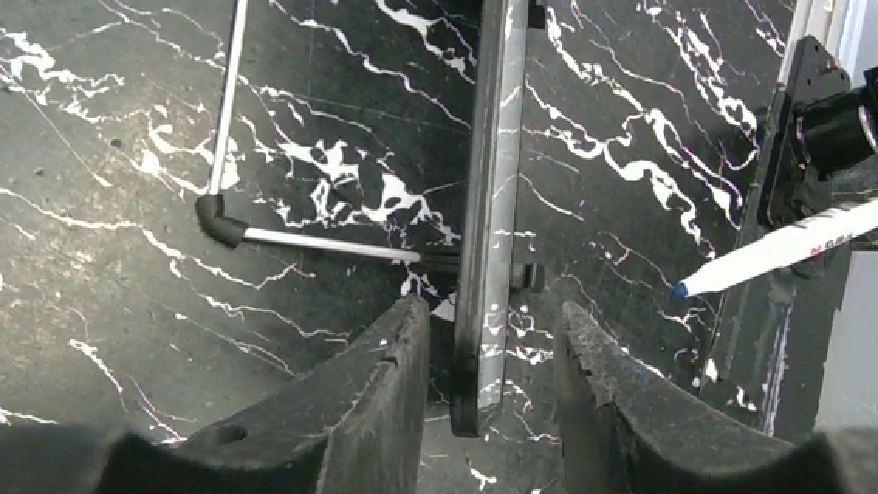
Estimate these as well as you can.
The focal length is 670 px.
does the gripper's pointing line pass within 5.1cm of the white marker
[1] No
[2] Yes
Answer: [1]
